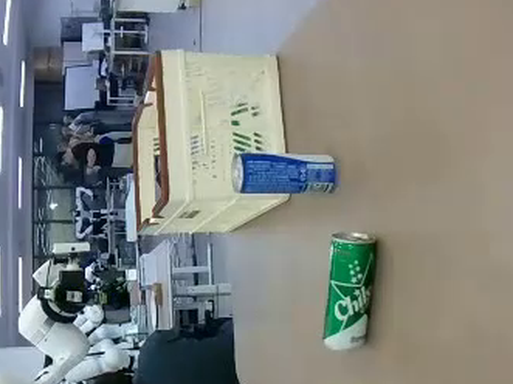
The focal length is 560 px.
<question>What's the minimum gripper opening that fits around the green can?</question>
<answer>0.053 m</answer>
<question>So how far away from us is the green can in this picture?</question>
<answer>0.618 m</answer>
